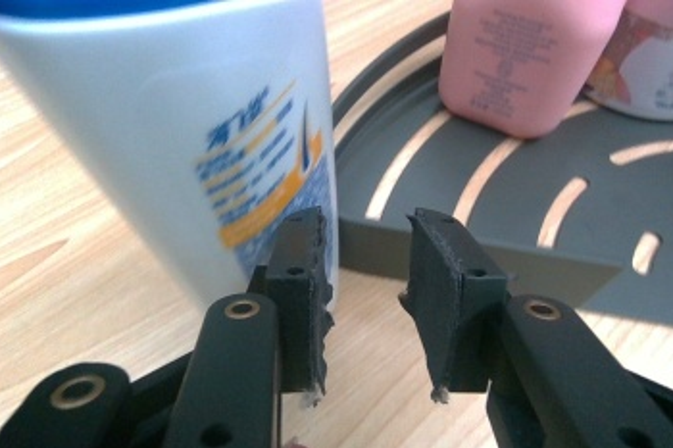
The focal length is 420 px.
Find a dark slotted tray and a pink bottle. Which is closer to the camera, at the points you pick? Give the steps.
Dark slotted tray: pixel (629, 202), depth ≈ 20.3 cm
Pink bottle: pixel (525, 45), depth ≈ 18.2 cm
Comparison: 18.2 < 20.3
Closer to the camera: pink bottle
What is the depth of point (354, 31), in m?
0.295
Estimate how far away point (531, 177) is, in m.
0.215
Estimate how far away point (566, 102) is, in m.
0.201
